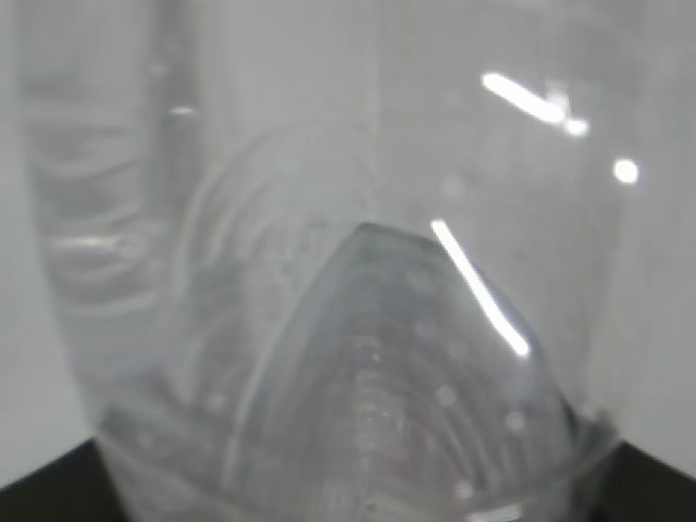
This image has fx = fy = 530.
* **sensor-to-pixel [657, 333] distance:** 34.4 cm
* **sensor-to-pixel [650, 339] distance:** 34.3 cm
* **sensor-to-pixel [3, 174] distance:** 29.8 cm
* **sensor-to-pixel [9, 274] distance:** 29.2 cm
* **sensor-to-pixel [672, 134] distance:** 36.9 cm
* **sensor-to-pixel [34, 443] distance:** 32.4 cm
